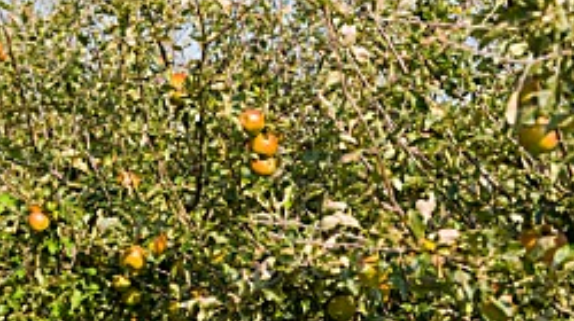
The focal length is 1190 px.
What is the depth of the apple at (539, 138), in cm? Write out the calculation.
Endpoints: (519, 142), (557, 132)
Actual span ~ 6.3 cm
Apparent span = sqrt((557 - 519)**2 + (142 - 132)**2) = 39 px
Depth = focal length * actual span / apparent span = 1190 * 6.3 / 39 = 192.2 cm
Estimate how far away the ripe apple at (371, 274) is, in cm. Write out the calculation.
Endpoints: (374, 255), (374, 289)
Actual span ~ 6.4 cm
Apparent span = 289 - 255 = 34 px
Depth = focal length * actual span / apparent span = 1190 * 6.4 / 34 = 224.0 cm
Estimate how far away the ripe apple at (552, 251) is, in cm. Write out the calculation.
Endpoints: (552, 232), (552, 265)
Actual span ~ 5.6 cm
Apparent span = 265 - 232 = 33 px
Depth = focal length * actual span / apparent span = 1190 * 5.6 / 33 = 201.9 cm
